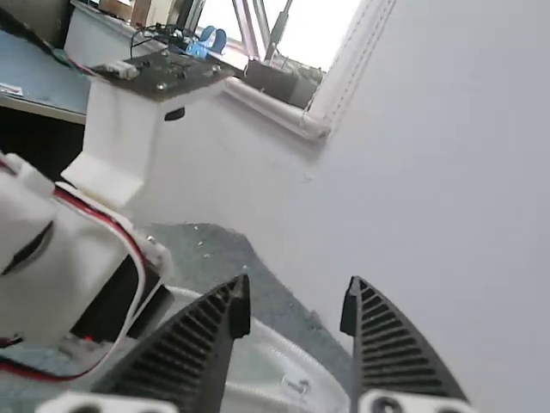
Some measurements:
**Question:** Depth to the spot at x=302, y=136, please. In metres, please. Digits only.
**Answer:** 0.616

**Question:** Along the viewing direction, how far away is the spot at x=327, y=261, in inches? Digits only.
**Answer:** 22.5

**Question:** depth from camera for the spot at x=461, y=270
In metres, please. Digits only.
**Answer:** 0.438

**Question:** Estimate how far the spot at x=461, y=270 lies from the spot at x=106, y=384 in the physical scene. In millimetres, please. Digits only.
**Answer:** 433

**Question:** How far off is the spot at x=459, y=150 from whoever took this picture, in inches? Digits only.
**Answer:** 17.7

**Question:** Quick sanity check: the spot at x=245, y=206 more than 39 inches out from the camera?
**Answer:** No.

